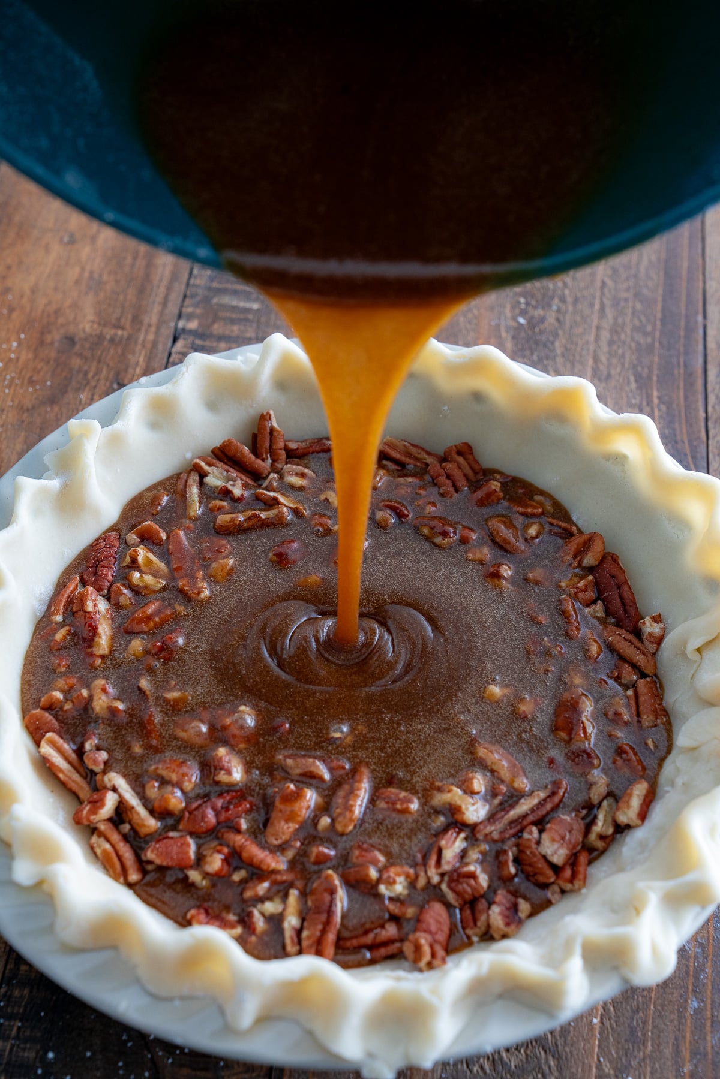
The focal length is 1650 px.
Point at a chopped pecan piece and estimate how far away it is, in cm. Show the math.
Location: (323, 915)
Endpoints: (317, 954), (329, 870)
Size in pixels = sqrt((329 - 317)^2 + (954 - 870)^2) = 85 px
Real size ≈ 2.6 cm
Depth = focal length * real size / size in pixels = 1650 * 2.6 / 85 = 50.5 cm
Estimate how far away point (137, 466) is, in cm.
62.3
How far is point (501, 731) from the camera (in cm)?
55.0
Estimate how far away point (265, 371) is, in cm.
63.7
